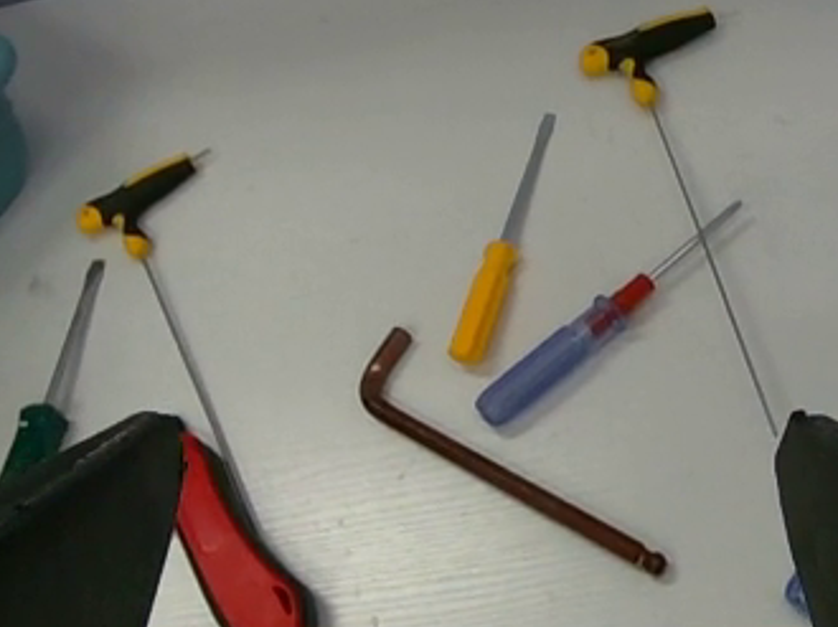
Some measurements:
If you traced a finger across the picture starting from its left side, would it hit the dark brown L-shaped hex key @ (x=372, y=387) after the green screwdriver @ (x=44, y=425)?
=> yes
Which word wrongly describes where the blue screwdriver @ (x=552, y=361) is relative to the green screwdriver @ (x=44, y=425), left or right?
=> left
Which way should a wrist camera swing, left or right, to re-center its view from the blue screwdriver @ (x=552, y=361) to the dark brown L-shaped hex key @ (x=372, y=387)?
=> left
